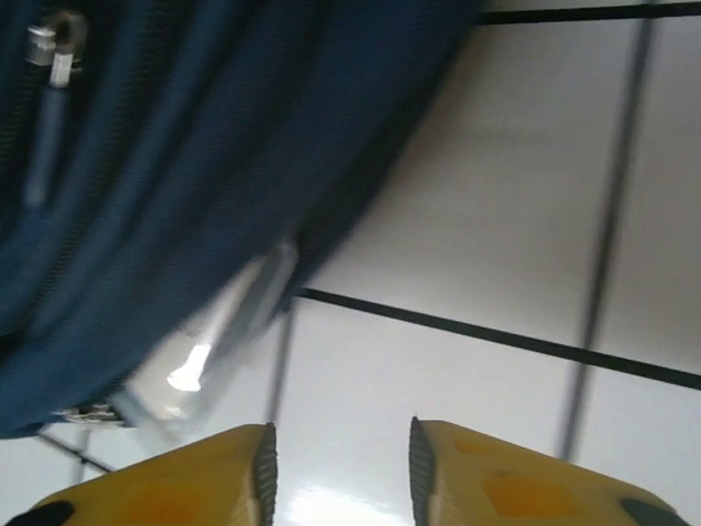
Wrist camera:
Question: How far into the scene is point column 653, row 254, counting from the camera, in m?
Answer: 0.142m or so.

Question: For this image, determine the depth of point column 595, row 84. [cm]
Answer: 15.1cm, roughly.

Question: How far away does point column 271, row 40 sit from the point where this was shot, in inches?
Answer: Its depth is about 3.8in.

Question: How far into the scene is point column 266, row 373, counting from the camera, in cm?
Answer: Roughly 19.3cm.

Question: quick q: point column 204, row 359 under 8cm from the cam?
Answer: No.

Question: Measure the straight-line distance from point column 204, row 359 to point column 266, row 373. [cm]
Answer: Estimated: 6.3cm.

